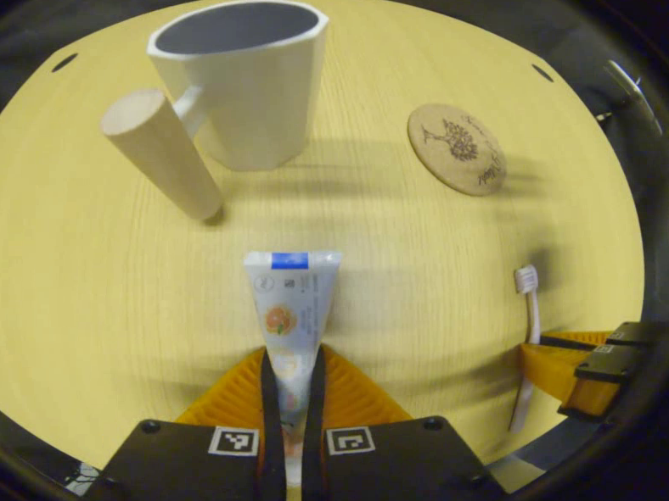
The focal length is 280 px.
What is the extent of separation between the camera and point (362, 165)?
0.595ft

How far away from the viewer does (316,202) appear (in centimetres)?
17.1

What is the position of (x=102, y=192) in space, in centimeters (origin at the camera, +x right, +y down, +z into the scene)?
(-18.2, -5.3, 15.0)

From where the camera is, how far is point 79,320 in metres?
0.13

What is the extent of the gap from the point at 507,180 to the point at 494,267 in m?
0.10

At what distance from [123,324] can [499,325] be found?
0.904ft

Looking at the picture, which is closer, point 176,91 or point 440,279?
point 176,91

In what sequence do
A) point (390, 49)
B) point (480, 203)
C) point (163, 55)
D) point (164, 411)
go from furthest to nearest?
point (390, 49)
point (480, 203)
point (164, 411)
point (163, 55)

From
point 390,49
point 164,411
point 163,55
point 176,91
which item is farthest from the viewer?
point 390,49

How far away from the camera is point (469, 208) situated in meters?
0.19

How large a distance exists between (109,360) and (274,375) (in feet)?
0.44

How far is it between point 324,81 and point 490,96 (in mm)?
203

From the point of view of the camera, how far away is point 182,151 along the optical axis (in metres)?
0.08

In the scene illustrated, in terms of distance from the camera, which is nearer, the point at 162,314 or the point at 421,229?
the point at 162,314

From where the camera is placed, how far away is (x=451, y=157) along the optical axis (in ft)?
0.63

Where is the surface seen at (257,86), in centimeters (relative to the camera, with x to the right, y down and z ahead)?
(-2.9, -7.7, 8.8)

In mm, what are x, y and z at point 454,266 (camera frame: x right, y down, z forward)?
(86, 13, 177)

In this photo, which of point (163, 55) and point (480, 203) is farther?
point (480, 203)

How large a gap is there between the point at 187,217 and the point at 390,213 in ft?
0.45

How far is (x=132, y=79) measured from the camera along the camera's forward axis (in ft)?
0.58

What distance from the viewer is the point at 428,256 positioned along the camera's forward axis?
0.576 ft

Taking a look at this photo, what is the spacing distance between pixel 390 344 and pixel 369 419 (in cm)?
8.2

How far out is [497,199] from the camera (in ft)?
0.64
